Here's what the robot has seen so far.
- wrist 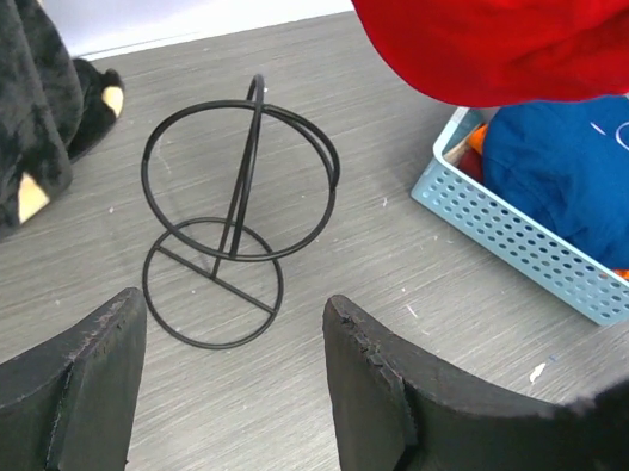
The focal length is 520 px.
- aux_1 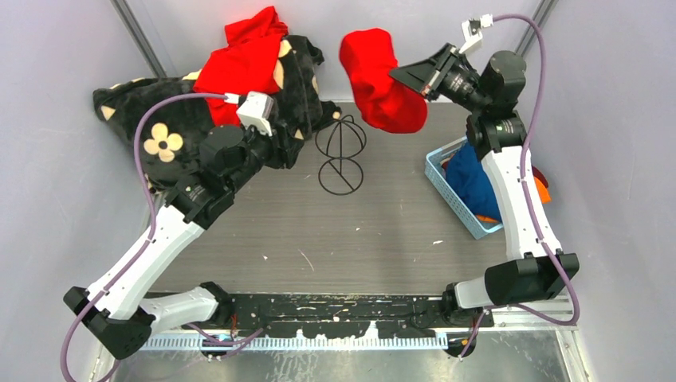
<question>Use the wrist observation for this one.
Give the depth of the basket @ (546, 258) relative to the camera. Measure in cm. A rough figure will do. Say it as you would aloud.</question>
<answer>Sixty centimetres</answer>
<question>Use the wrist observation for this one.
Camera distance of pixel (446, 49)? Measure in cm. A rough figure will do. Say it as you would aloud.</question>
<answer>Twenty-six centimetres</answer>
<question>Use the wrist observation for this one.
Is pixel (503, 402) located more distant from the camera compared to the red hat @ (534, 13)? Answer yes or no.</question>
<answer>No</answer>
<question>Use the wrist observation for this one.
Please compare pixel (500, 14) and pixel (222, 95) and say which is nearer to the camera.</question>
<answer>Pixel (500, 14)</answer>
